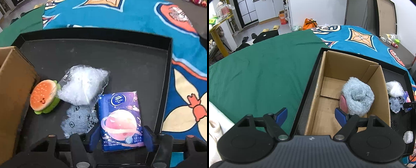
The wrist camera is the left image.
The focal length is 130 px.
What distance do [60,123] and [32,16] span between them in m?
0.518

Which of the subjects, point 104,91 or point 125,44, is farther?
point 125,44

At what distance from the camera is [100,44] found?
0.256 meters

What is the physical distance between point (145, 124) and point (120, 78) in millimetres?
83

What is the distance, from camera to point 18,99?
0.612 ft

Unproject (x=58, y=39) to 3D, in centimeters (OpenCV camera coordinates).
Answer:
(-11.3, -10.9, 29.8)

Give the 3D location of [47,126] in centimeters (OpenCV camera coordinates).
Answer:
(-9.7, 6.9, 20.1)

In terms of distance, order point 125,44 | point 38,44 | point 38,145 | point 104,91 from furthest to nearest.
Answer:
point 38,44
point 125,44
point 104,91
point 38,145

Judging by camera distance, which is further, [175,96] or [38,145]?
[175,96]

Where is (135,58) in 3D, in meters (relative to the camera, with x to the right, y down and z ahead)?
(0.055, -0.046, 0.222)

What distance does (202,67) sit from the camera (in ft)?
0.612

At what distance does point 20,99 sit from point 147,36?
242 mm

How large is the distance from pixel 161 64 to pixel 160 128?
0.379ft

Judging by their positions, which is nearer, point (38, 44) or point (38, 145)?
point (38, 145)

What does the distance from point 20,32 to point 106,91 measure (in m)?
0.457

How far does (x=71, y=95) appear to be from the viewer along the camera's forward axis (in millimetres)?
177

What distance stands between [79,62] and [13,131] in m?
0.176

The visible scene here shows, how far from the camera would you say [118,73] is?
8.48 inches

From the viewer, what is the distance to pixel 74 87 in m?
0.177

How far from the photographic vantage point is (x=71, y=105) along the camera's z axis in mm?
208

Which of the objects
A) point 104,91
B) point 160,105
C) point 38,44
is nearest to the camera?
point 160,105

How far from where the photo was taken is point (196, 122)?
152 millimetres

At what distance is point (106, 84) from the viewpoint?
0.642ft
